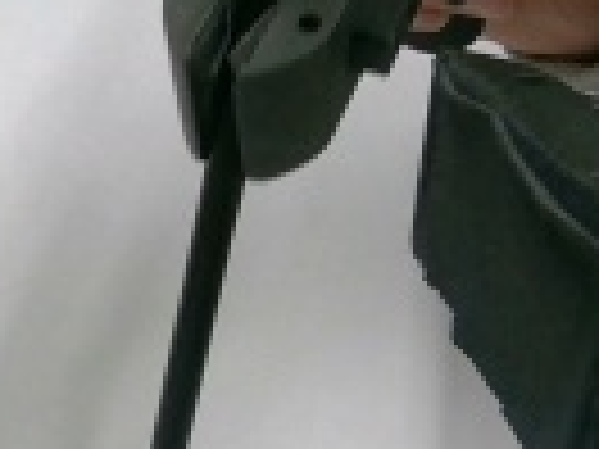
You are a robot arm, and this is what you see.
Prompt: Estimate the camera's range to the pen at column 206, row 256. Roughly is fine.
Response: 14 cm

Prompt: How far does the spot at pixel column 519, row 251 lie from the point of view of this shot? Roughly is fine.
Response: 9 cm

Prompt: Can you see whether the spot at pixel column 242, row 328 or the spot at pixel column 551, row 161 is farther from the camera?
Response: the spot at pixel column 242, row 328

